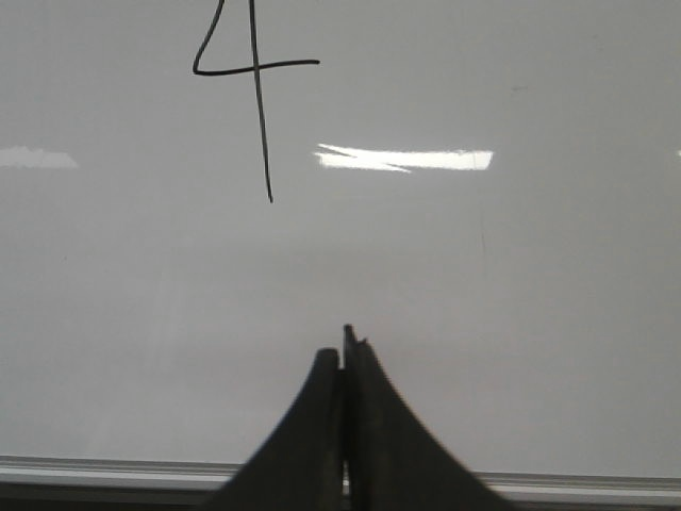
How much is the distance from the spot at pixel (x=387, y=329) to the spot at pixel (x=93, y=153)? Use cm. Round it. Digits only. 22
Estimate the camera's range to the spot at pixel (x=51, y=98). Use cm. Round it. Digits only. 34
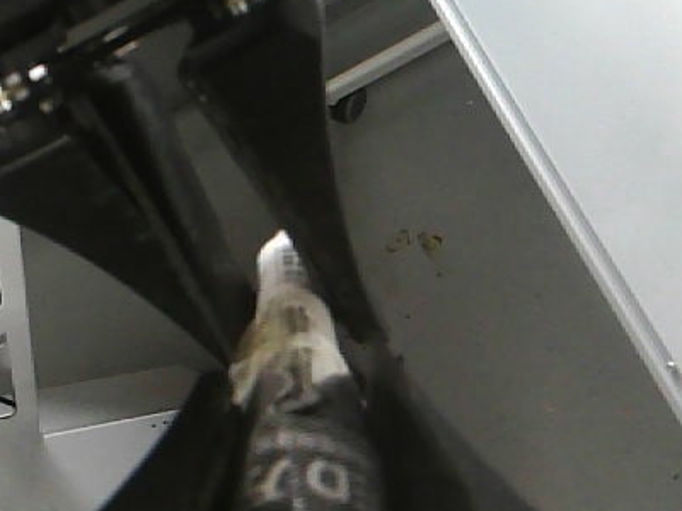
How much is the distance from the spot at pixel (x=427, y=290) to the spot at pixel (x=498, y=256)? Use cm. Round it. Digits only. 11
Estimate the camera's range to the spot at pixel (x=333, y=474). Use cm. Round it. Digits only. 9
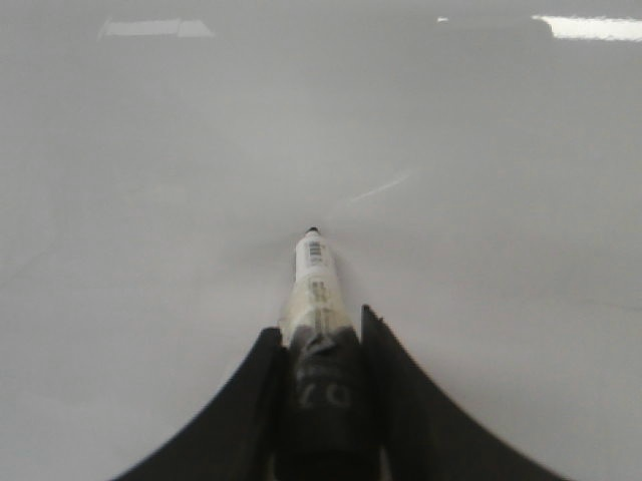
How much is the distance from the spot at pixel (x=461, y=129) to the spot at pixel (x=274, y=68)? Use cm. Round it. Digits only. 9
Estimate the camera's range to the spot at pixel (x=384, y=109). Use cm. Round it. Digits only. 22
